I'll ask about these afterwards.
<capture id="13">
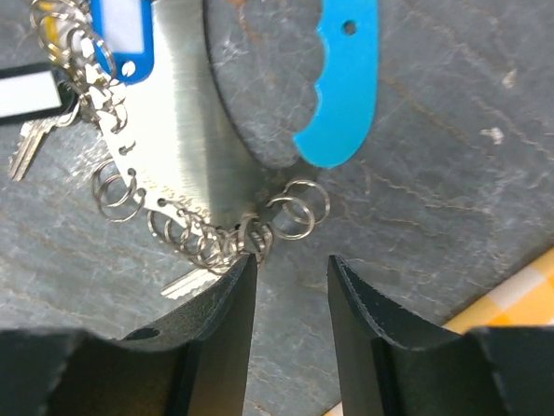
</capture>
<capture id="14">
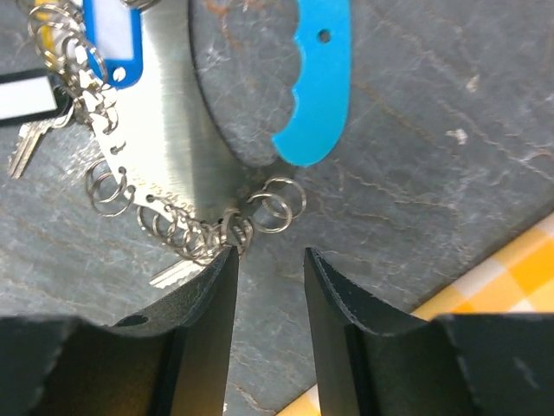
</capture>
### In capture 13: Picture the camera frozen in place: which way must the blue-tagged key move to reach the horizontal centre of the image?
right

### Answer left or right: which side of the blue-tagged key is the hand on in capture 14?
right

